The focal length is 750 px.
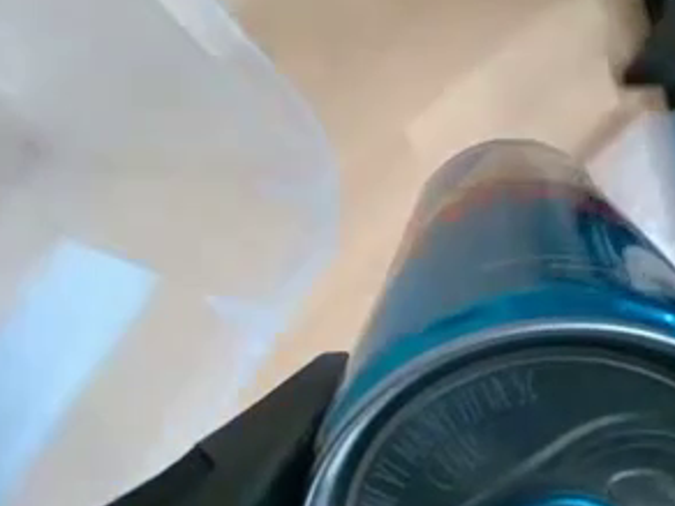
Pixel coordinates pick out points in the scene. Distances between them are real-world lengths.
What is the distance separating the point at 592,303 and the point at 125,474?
312 mm

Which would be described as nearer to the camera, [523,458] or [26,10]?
[523,458]

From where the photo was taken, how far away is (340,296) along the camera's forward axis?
401 mm

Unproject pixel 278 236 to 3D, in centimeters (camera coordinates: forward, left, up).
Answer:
(37.2, 2.7, 0.8)

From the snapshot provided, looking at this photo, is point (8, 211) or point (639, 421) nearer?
point (639, 421)

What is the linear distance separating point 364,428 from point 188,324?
0.29m

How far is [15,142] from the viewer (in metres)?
0.30

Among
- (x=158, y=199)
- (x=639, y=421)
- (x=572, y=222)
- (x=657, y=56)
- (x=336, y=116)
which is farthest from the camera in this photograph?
(x=336, y=116)

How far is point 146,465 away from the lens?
0.35m

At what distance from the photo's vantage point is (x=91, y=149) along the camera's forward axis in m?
0.32

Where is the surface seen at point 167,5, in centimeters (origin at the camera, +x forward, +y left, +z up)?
(32.4, 6.8, 10.1)

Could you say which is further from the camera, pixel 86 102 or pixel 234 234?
pixel 234 234

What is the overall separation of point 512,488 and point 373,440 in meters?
0.01

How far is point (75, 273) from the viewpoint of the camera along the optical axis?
0.32 metres

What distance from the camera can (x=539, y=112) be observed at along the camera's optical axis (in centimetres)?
47.5

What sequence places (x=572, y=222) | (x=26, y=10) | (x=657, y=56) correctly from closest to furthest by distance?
(x=572, y=222)
(x=657, y=56)
(x=26, y=10)

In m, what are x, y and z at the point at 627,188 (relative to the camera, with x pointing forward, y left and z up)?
(0.544, -0.219, 0.049)

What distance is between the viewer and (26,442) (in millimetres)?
318

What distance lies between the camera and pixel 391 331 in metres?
0.08

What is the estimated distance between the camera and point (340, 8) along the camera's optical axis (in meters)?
0.37

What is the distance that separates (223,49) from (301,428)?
28.2cm

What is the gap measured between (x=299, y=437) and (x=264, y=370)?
0.30 meters
